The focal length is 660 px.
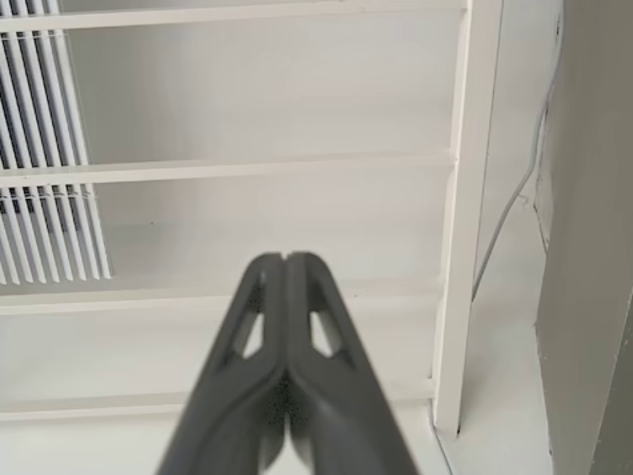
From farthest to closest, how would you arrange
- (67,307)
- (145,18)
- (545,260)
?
(545,260) > (67,307) > (145,18)

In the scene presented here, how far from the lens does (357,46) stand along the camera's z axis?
3.308 feet

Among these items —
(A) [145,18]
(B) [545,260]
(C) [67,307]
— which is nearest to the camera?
(A) [145,18]

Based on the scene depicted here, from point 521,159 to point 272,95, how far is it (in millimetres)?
414

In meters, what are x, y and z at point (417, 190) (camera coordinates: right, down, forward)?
(0.173, -0.081, 1.121)

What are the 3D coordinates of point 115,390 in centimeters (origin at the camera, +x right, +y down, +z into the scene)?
(-32.2, 24.6, 103.9)

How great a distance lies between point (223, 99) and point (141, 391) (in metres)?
0.488

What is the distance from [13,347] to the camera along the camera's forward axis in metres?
1.049

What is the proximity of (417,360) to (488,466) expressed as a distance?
0.192 meters

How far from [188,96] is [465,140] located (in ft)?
1.468

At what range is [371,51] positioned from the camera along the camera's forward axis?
1014 mm

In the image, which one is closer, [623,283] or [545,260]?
[623,283]

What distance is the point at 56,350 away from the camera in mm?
1052

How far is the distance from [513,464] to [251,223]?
57.2 centimetres

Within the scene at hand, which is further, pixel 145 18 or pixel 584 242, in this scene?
pixel 584 242

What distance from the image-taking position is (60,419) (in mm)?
1035

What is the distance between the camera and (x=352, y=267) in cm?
117.0

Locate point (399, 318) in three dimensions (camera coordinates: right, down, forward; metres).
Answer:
(0.138, 0.132, 1.098)

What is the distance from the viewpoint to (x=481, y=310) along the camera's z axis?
111.4 centimetres

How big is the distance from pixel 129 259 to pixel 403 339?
478mm

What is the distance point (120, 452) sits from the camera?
103.1 cm

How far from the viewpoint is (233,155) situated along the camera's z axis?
1075 millimetres

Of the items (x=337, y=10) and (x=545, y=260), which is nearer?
(x=337, y=10)
